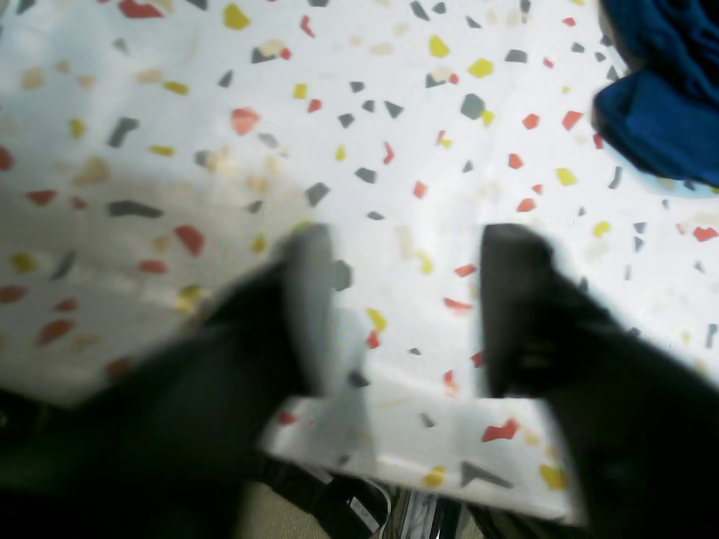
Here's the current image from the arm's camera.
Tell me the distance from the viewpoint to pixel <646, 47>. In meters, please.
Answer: 0.212 meters
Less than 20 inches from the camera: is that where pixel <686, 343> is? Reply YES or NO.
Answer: YES
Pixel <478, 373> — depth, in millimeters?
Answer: 188 millimeters
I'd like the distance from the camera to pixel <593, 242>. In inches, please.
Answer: 7.9 inches
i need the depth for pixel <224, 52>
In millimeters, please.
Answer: 202 millimeters
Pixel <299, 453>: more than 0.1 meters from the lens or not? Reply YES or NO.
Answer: YES
